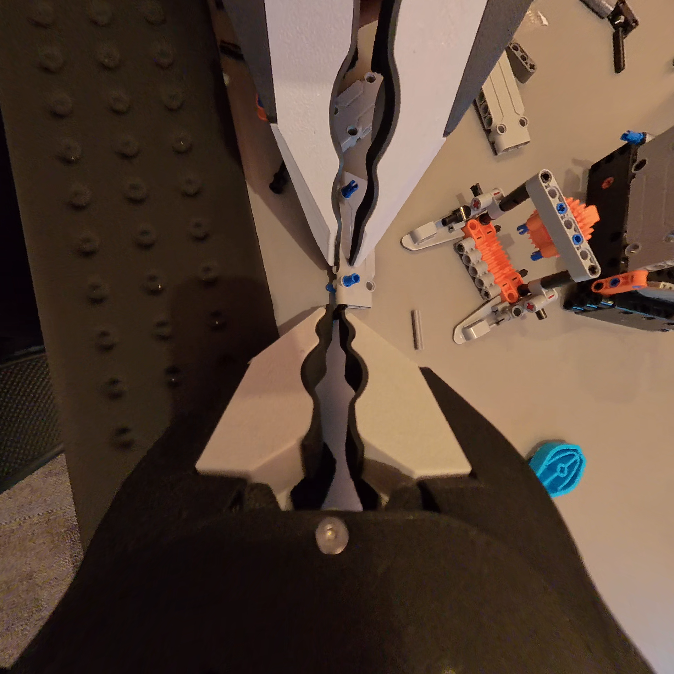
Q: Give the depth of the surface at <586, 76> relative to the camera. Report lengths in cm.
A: 20.3
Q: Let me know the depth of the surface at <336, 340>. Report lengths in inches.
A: 6.3
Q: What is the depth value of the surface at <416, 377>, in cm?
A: 9.0
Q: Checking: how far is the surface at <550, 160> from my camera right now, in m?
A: 0.193
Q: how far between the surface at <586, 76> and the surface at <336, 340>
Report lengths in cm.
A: 26.0
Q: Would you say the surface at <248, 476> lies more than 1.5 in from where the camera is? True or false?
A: True
